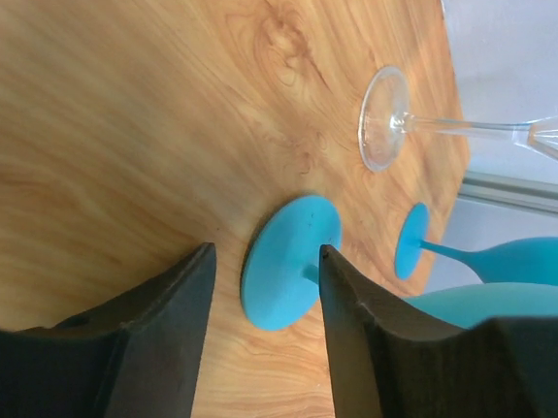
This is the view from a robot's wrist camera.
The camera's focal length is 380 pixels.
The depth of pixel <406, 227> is 33.3 centimeters.
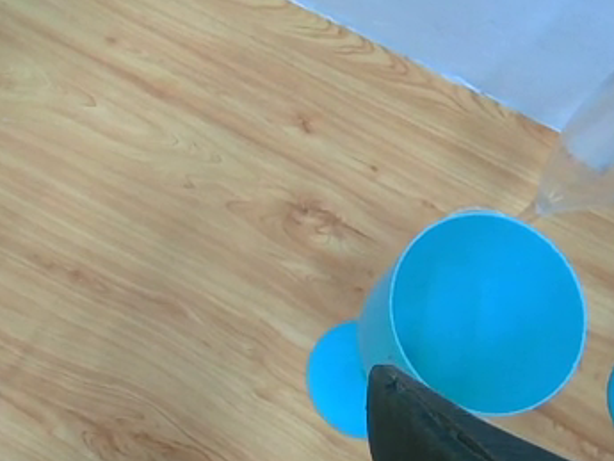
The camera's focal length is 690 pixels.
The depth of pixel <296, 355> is 43.3 centimeters.
